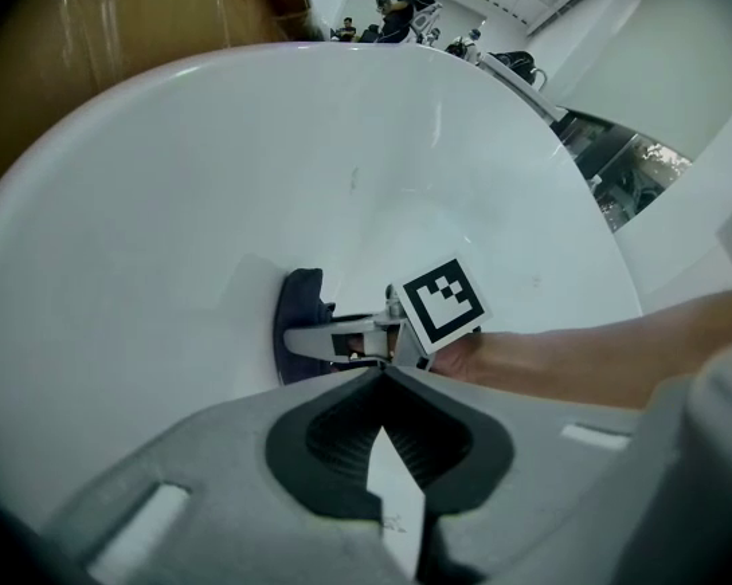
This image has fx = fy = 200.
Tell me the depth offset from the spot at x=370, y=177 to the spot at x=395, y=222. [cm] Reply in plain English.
The difference in camera distance, the spot at x=395, y=222 minus the spot at x=370, y=177, is 21.1 cm.
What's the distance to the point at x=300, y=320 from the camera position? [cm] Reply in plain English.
The distance from the camera to the point at x=300, y=320 is 21.3 cm.
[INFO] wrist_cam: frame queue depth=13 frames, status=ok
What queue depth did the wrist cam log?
The wrist cam logged a queue depth of 13 frames.
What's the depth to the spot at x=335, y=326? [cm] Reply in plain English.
Looking through the camera, the spot at x=335, y=326 is about 18.5 cm away.
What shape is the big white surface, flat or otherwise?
Curved, like a rounded basin
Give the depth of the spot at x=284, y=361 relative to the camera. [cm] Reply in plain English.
The estimated depth of the spot at x=284, y=361 from the camera is 21.7 cm.
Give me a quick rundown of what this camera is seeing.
The view looks over a grey gripper body at a large, glossy white curved surface. A bare arm reaches in from the right toward a second device with a dark pad pressed to that surface. A bright room with equipment is visible at the top and upper right.
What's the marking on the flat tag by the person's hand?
It's a black and white square fiducial pattern, like an ArUco or AprilTag marker.
